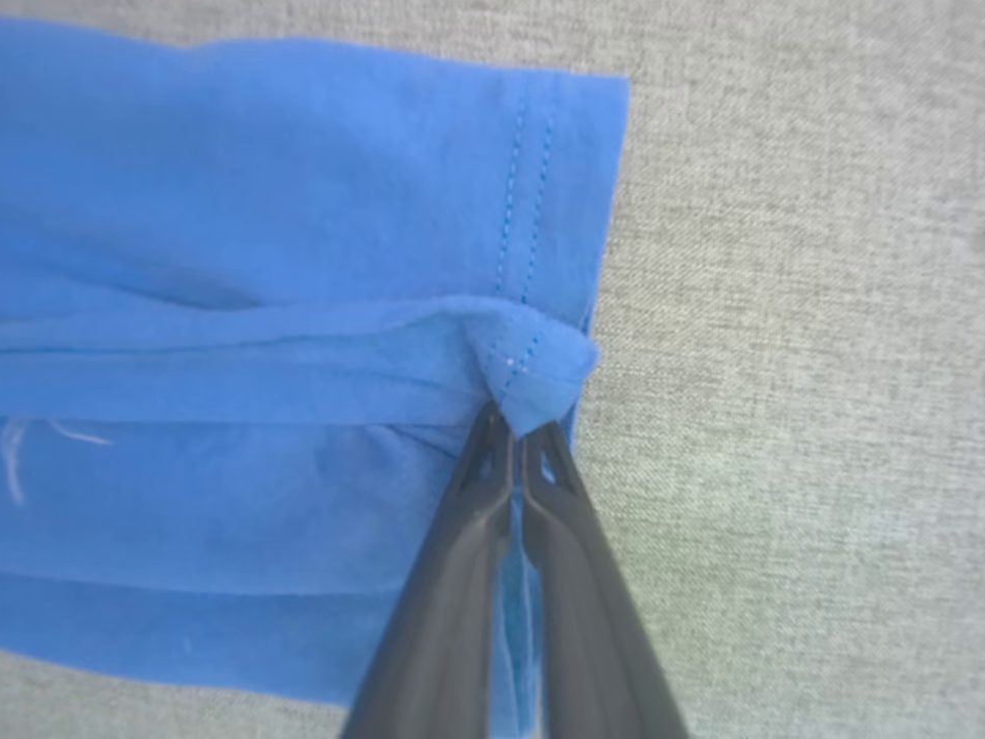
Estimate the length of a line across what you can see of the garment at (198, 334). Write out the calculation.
Actual span ≈ 13.3 cm
Endpoints: (156, 679), (235, 42)
Apparent span = √((235 − 156)² + (679 − 42)²) = 642 px
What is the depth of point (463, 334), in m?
0.092
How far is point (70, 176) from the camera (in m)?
0.092
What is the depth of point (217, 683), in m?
0.110
